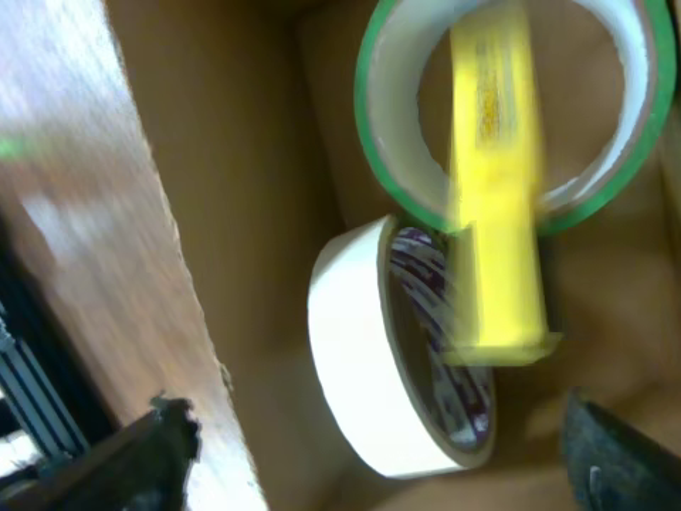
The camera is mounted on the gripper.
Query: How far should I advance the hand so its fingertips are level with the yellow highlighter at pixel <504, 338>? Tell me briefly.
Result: Still 2.5 centimetres.
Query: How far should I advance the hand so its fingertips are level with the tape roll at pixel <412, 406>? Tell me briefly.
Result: Still 2.4 centimetres.
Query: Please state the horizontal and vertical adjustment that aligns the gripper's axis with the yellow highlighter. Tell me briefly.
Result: Roughly 3.1 centimetres to the right and 0.4 centimetres up.
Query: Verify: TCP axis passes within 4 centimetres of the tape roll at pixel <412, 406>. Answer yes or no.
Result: yes
